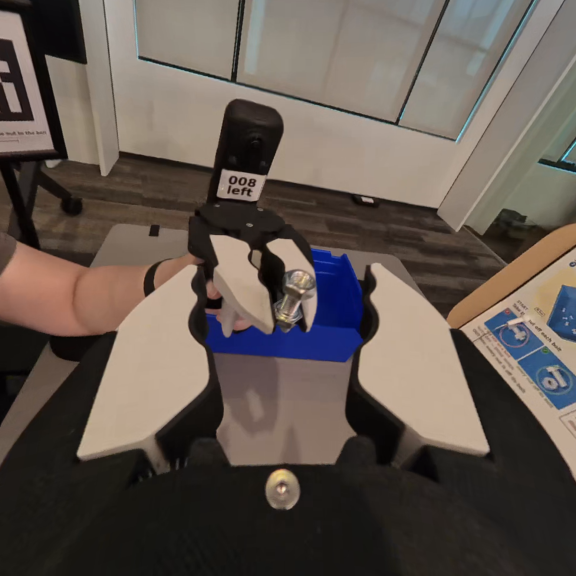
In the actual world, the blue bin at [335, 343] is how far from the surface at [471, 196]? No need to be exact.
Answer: They're about 11 ft apart.
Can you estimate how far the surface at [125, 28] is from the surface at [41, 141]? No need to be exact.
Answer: Just about 7 ft.
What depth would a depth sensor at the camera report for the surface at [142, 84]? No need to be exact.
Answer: Approximately 7 ft.
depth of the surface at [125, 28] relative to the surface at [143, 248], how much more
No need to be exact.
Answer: It's 5 ft farther away.
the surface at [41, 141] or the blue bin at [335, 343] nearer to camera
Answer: The blue bin at [335, 343] is the nearer one.
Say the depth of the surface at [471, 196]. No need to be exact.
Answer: That's 10 ft.
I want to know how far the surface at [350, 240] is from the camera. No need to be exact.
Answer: 8 ft or so.
